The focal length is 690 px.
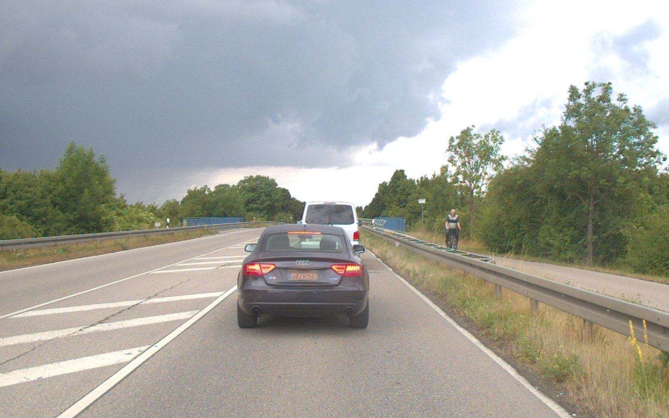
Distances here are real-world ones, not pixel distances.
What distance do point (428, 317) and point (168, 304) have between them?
14.9 ft

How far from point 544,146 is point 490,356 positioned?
17846 millimetres

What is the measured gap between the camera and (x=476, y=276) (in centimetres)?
1442

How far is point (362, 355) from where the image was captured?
25.4 ft

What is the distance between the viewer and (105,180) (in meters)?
37.8

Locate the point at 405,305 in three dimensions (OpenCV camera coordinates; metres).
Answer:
(1.24, 1.62, 12.21)

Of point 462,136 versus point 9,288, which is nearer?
point 9,288

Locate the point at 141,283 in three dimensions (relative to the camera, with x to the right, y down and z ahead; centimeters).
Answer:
(-436, 161, 1569)

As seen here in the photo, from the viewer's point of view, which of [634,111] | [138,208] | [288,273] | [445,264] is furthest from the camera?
[138,208]

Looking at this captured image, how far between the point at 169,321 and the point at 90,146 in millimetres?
30083

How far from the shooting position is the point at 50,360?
7.35m

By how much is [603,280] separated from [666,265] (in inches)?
127

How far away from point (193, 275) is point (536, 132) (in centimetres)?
1467

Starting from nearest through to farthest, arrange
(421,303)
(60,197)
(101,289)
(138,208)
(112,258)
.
(421,303) → (101,289) → (112,258) → (60,197) → (138,208)

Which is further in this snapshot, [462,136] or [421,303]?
[462,136]

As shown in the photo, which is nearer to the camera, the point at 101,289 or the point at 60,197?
the point at 101,289

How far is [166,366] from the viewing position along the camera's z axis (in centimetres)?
719

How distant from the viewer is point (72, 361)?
7239 millimetres

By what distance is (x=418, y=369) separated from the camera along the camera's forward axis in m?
7.00

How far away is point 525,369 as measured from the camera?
6.89m

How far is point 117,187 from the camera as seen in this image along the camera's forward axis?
45858 mm

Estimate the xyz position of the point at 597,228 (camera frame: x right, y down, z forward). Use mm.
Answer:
(9500, 666, 24970)

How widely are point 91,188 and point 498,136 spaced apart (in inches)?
876
